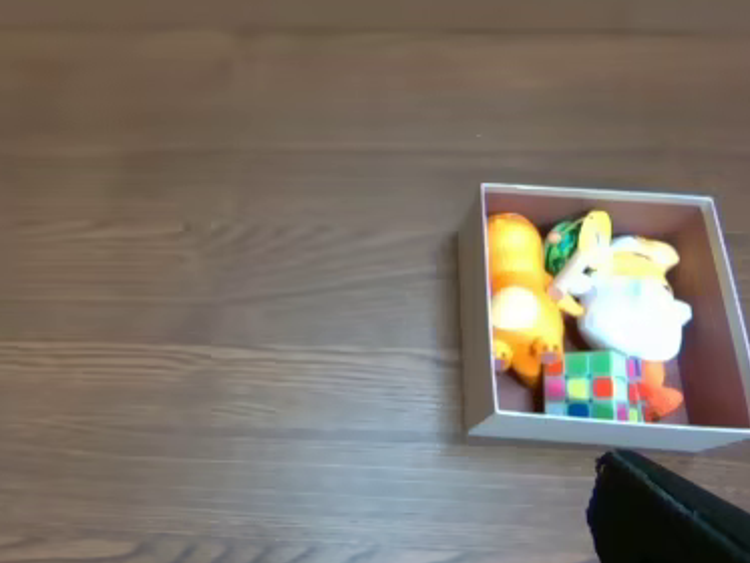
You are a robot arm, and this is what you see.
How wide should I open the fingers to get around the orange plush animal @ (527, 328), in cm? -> approximately 4.6 cm
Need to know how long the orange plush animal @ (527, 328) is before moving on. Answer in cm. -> approximately 14.1 cm
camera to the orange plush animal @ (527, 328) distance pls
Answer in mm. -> approximately 515 mm
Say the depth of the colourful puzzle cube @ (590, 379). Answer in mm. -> approximately 497 mm
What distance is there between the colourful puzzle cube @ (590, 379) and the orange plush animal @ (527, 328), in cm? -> approximately 5.8 cm
